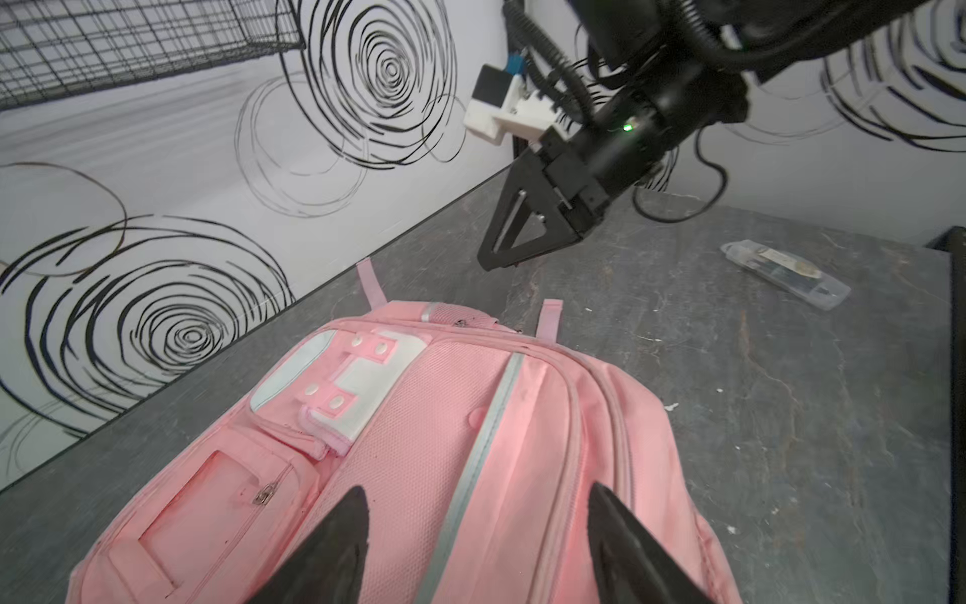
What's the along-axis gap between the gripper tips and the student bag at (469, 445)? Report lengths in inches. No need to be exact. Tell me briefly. Around 4 inches forward.
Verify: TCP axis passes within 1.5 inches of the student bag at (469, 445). No
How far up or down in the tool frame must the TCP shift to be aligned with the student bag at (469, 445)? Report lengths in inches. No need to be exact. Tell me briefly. Go 3 inches down.
